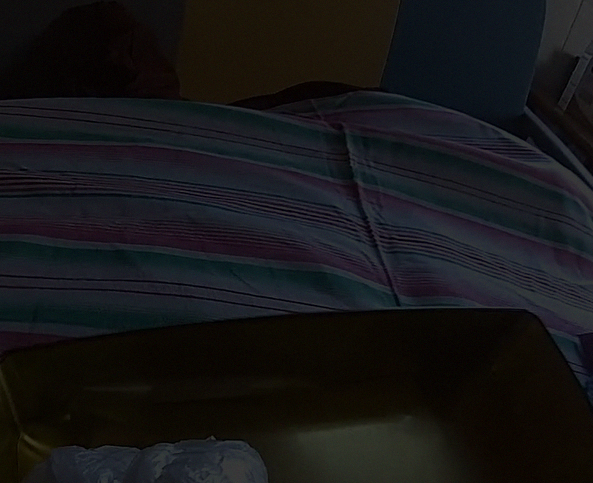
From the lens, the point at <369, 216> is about 15 in away.
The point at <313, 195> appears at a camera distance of 14 in.
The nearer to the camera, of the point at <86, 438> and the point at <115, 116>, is the point at <86, 438>.
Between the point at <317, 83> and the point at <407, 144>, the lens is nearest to the point at <407, 144>.
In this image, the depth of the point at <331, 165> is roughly 16 in.
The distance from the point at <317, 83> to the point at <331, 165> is 7 in.
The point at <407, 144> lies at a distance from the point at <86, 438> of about 15 in.
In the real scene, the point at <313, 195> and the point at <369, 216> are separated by 2 in, point to point.
